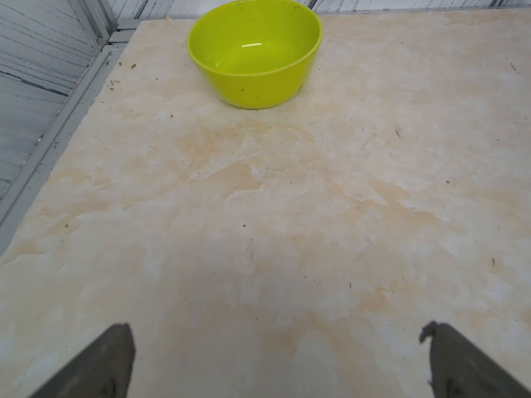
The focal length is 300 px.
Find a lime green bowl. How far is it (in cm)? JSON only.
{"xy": [255, 41], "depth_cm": 31.3}
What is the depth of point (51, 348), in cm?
17.0
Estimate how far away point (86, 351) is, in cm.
7.8
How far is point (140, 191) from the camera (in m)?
0.231
